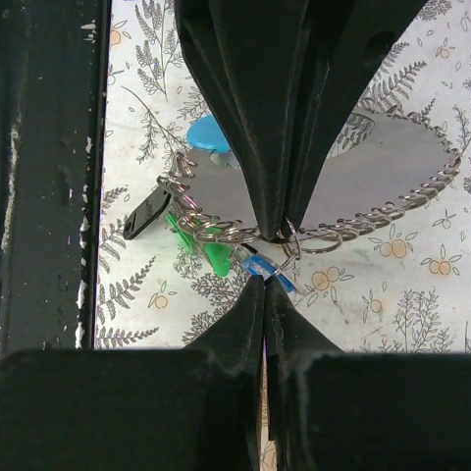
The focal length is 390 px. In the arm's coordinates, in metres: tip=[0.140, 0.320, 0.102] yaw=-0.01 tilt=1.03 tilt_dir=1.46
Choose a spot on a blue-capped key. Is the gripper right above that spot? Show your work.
Blue-capped key: at (206, 136)
Where the gripper would land: (242, 291)
Offset right in the image ≈ -0.024 m
Offset up in the image ≈ 0.081 m
Image right, in the arm's axes = (cos(yaw), sin(yaw)) = (cos(-0.01), sin(-0.01)) = (1.000, -0.010)
Image up, in the arm's axes = (-sin(yaw), cos(yaw)) = (0.010, 1.000)
Move = offset right × image right + offset up × image up = -0.024 × (1.000, -0.010) + 0.081 × (0.010, 1.000) = (-0.023, 0.081) m
Goal = tip + move = (0.140, 0.320) + (-0.023, 0.081) = (0.117, 0.401) m
Length of the move = √((-0.023)² + 0.081²) = 0.084 m
Lined up (within 0.02 m)? 0.084 ≥ 0.02, so no
